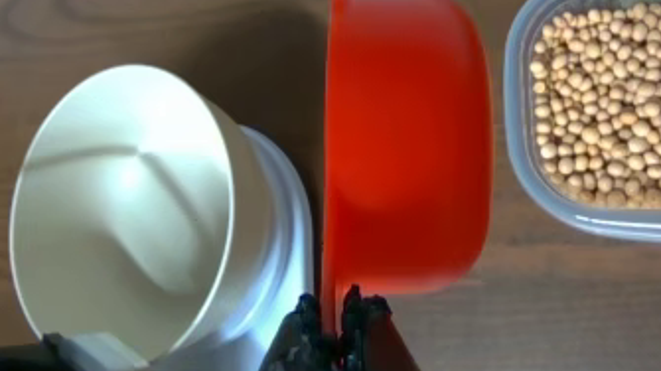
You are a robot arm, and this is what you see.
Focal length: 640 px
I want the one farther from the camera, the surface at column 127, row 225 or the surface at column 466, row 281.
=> The surface at column 127, row 225.
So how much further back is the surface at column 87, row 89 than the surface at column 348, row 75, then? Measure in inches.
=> Approx. 10.9 in.
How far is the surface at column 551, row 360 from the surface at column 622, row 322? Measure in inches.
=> Approx. 1.6 in.
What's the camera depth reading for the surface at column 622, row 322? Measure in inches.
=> Approx. 12.6 in.
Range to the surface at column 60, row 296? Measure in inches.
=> Approx. 15.2 in.
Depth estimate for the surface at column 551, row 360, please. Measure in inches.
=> Approx. 13.1 in.
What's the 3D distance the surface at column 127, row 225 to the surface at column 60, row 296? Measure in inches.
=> Approx. 2.4 in.
